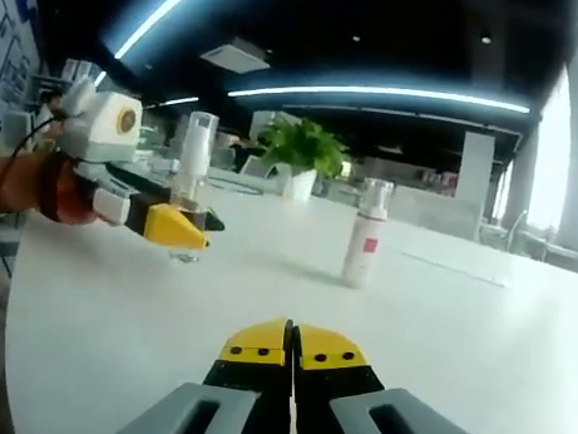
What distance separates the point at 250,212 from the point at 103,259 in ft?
1.337

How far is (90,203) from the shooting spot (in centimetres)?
17.9

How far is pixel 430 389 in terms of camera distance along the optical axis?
0.125 metres

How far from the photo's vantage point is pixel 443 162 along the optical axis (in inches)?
181.33

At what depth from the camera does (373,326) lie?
20.6 centimetres

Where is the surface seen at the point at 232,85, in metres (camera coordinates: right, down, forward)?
(-1.099, -2.469, 4.545)

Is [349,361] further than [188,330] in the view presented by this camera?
No

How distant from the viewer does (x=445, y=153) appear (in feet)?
15.017

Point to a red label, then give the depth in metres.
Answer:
(367,241), 0.275 metres

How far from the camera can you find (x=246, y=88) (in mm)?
4441

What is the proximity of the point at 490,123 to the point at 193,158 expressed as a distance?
16.828 ft

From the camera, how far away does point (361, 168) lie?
5.053 metres

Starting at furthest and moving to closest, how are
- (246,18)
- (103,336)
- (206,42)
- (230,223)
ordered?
(206,42)
(246,18)
(230,223)
(103,336)

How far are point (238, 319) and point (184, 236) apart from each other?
7.1 cm

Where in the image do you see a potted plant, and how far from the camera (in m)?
(301, 149), 0.914 m

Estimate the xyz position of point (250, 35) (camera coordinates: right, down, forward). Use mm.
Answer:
(-557, -2437, 2974)

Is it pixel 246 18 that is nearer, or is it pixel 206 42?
pixel 246 18

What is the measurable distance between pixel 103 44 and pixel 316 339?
18.562 feet

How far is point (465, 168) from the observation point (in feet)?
13.783
